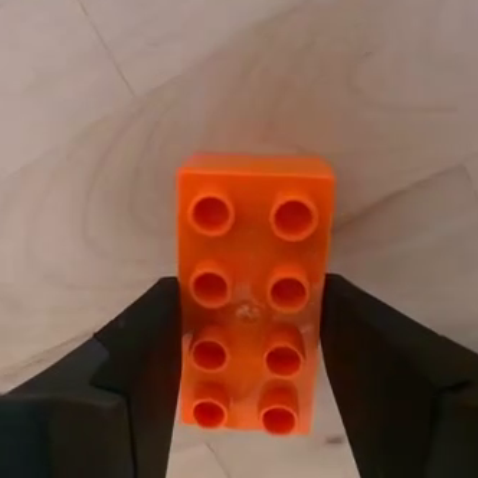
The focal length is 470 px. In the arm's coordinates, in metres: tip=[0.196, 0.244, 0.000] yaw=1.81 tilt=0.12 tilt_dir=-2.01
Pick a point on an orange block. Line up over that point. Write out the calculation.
Orange block: at (251, 305)
Going straight down, the gripper lands at: (251, 304)
Gap right in the image ≈ 0.000 m
Gap up in the image ≈ 0.005 m
Image right, in the arm's axes = (cos(yaw), sin(yaw)) = (cos(1.81), sin(1.81)) = (-0.237, 0.972)
Image up, in the arm's axes = (-sin(yaw), cos(yaw)) = (-0.972, -0.237)
Move = gap right · image right + gap up · image up = 0.000 · (-0.237, 0.972) + 0.005 · (-0.972, -0.237) = (-0.005, -0.001) m
Target = tip + move = (0.196, 0.244) + (-0.005, -0.001) = (0.191, 0.243) m
Length of the move = √((-0.005)² + (-0.001)²) = 0.005 m
Lined up to begin with (within 0.02 m)? 0.005 < 0.02, so yes
